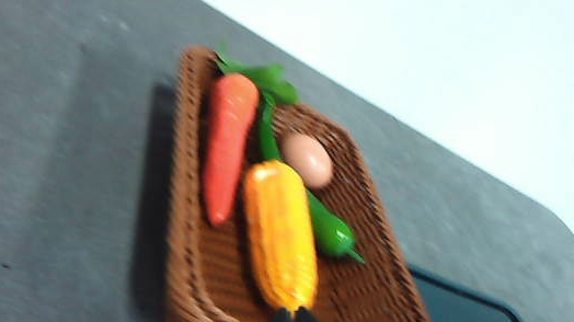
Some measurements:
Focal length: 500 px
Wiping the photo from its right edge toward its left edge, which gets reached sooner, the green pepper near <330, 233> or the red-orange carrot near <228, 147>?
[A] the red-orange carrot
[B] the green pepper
[B]
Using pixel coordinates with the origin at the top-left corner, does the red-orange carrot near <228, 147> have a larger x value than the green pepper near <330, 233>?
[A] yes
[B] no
[B]
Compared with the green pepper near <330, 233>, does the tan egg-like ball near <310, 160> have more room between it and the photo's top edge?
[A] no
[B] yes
[A]
